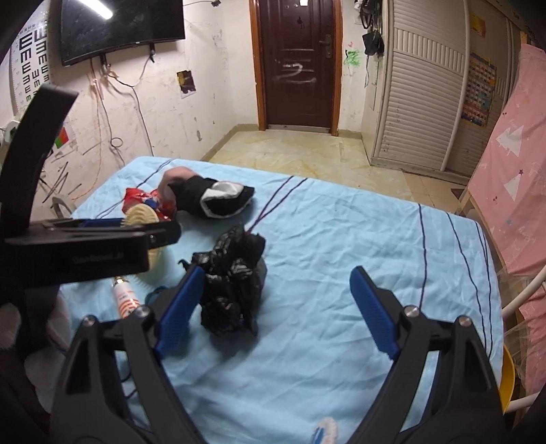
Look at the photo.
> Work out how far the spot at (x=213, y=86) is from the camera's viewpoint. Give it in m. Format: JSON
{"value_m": 1.67}
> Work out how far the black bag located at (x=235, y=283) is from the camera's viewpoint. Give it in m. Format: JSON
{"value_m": 0.12}
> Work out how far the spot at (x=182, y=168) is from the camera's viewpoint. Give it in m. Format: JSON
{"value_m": 0.20}
